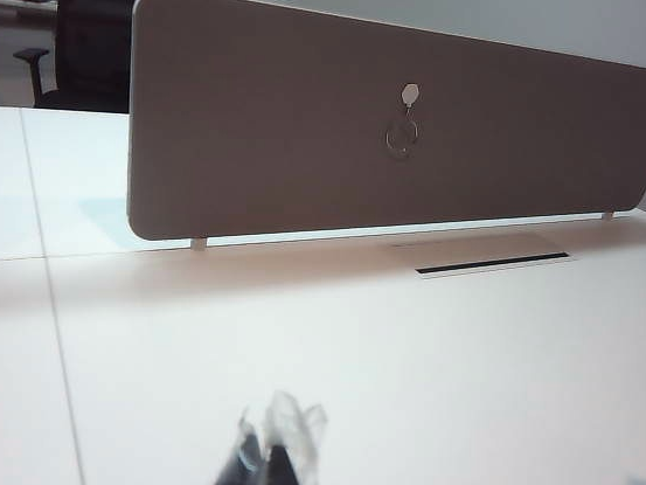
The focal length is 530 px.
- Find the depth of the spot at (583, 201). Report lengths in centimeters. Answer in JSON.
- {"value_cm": 117.6}
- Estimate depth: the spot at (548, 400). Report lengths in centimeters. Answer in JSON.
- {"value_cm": 61.3}
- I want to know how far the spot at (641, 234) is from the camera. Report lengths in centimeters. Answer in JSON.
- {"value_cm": 122.6}
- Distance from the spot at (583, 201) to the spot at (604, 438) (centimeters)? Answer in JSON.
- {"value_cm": 72.6}
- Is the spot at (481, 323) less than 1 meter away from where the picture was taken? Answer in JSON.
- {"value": true}
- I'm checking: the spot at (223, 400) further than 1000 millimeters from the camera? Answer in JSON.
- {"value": false}
